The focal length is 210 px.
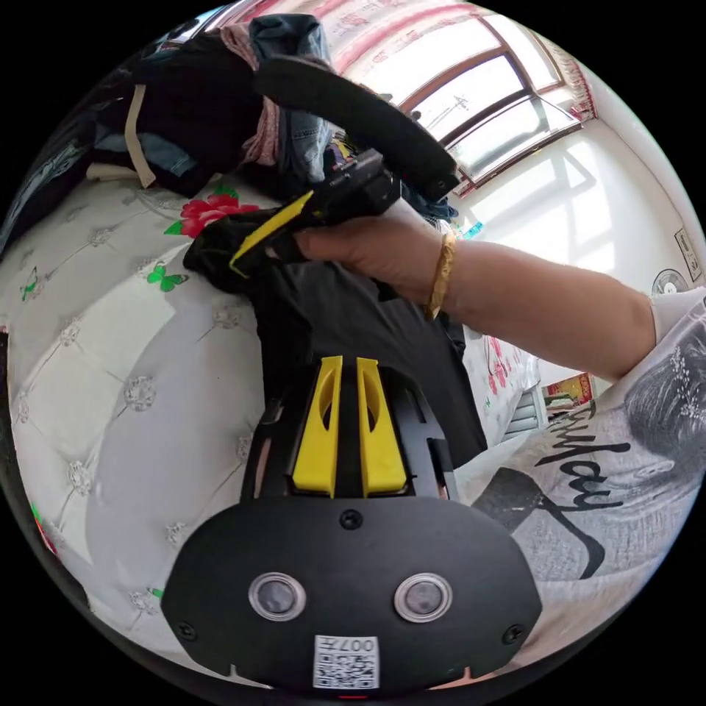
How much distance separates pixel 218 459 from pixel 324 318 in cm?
22.7

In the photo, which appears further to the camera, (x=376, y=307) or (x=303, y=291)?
(x=376, y=307)

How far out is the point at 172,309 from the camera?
17.8cm

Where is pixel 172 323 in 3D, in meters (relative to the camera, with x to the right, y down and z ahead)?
(-0.203, -0.039, 0.175)

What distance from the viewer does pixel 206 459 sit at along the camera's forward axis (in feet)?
0.517

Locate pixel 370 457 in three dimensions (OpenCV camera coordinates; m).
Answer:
(0.006, 0.035, 0.068)

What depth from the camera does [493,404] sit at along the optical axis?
0.637 m

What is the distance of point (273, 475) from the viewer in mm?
61

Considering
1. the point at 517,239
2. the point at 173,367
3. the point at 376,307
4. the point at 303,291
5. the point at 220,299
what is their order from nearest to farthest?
1. the point at 173,367
2. the point at 220,299
3. the point at 303,291
4. the point at 376,307
5. the point at 517,239

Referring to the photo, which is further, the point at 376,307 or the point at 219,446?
the point at 376,307

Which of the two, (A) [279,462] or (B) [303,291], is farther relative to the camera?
(B) [303,291]

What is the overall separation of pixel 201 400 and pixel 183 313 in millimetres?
103

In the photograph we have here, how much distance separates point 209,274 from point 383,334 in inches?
11.27

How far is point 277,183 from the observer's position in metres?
0.310

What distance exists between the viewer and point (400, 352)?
1.237 ft

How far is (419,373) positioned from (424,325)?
0.455 feet

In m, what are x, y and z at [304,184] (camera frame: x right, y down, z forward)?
(-0.101, -0.355, 0.328)

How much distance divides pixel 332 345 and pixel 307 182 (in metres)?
0.350

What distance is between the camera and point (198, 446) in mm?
158

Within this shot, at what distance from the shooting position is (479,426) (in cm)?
47.5

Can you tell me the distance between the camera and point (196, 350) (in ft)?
0.611

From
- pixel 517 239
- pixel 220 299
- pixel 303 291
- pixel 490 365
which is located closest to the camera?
pixel 220 299

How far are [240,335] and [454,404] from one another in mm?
441
